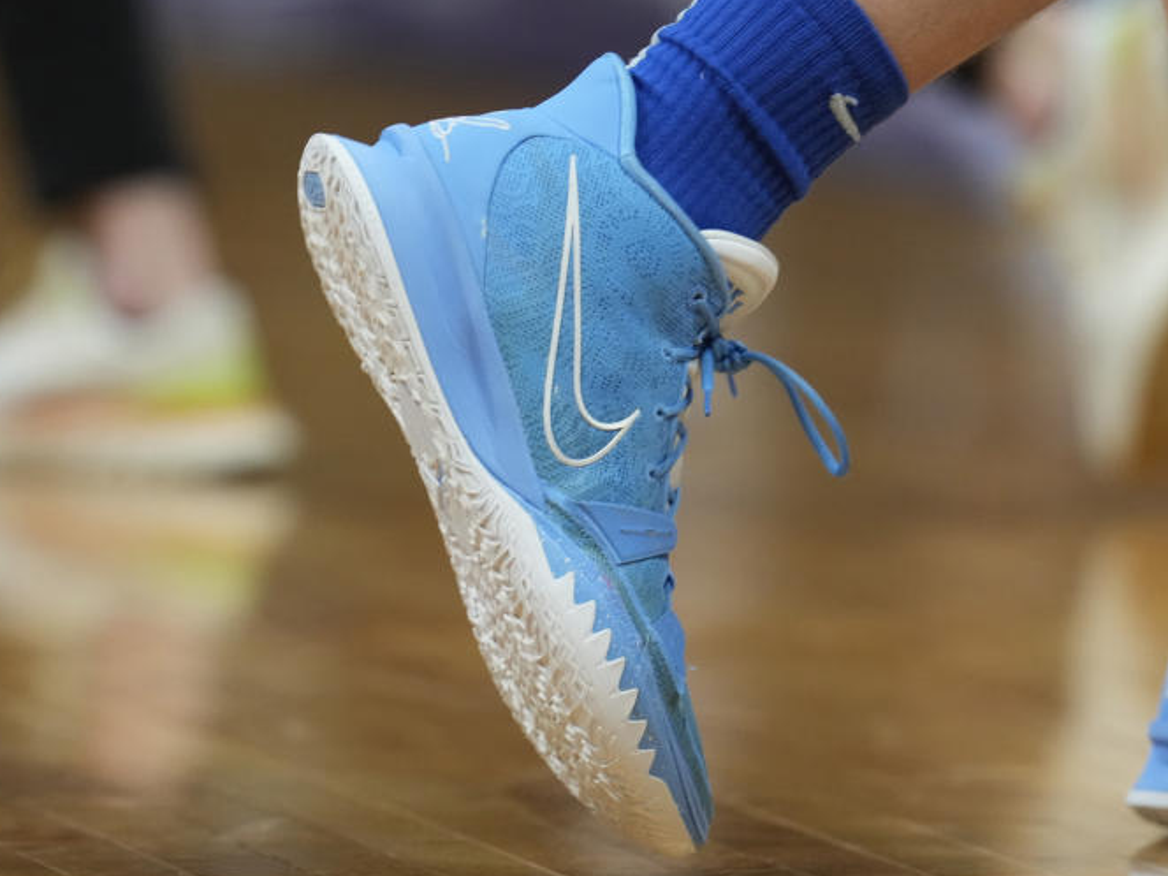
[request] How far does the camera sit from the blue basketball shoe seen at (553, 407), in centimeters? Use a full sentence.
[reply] In this image, the depth of the blue basketball shoe seen at (553, 407) is roughly 127.4 cm.
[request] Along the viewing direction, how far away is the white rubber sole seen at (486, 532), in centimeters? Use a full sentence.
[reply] Looking through the camera, the white rubber sole seen at (486, 532) is about 125.7 cm away.
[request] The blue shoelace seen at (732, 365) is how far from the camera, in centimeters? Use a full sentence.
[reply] The blue shoelace seen at (732, 365) lies at roughly 132.6 cm from the camera.
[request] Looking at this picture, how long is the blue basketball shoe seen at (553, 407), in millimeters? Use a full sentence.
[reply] The overall length of the blue basketball shoe seen at (553, 407) works out to 269 mm.
